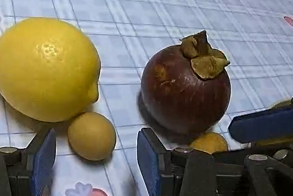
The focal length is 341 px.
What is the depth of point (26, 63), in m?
0.152
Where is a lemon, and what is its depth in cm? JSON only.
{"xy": [46, 68], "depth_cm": 15.1}
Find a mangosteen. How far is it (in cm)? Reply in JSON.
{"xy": [185, 85], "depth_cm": 17.7}
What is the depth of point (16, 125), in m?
0.174
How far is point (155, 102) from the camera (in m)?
0.187
